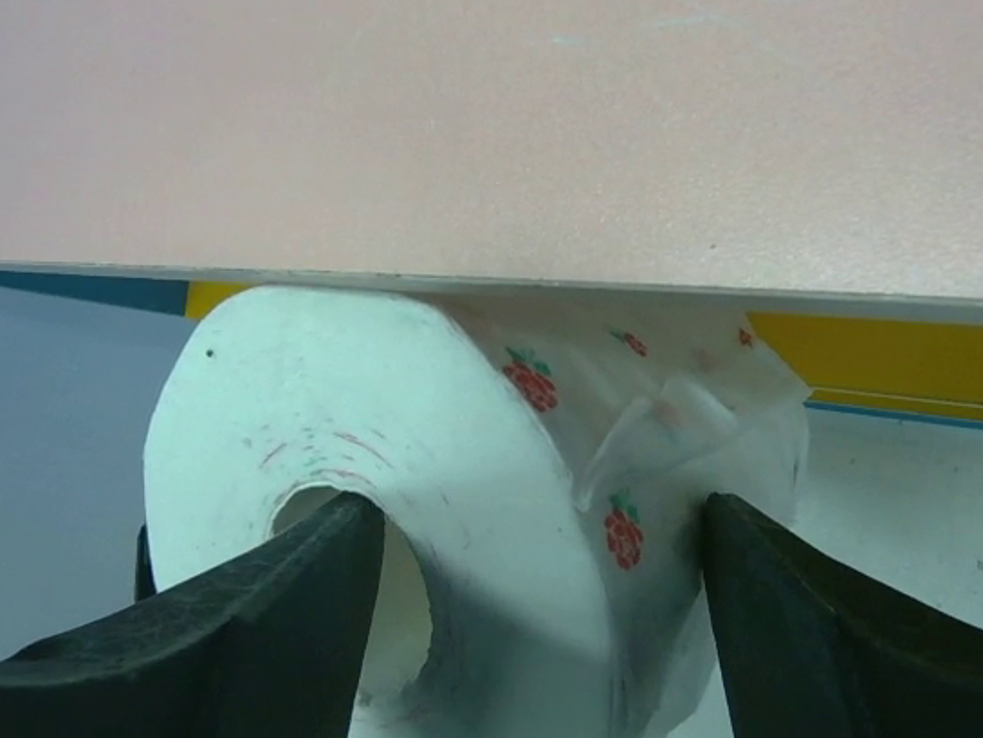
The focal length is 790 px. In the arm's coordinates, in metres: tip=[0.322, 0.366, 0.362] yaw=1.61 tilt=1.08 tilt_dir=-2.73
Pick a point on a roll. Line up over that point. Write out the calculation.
Roll: at (536, 423)
Going straight down, the gripper lands at: (902, 483)
Error right in the picture ≈ 0.023 m, ignoring height (the point only appears left of the landing spot because of the viewpoint)
Error up in the picture ≈ 0.012 m
Picture right, in the arm's axes = (cos(yaw), sin(yaw)) = (cos(1.61), sin(1.61)) = (-0.039, 0.999)
Picture up, in the arm's axes = (-sin(yaw), cos(yaw)) = (-0.999, -0.039)
Move = error right * picture right + error up * picture up = 0.023 * (-0.039, 0.999) + 0.012 * (-0.999, -0.039) = (-0.013, 0.023) m
New position = tip + move = (0.322, 0.366) + (-0.013, 0.023) = (0.309, 0.389) m
Distance to move = sqrt((-0.013)^2 + 0.023^2) = 0.026 m
Lined up before moving (within 0.02 m)? 0.026 >= 0.02, so no
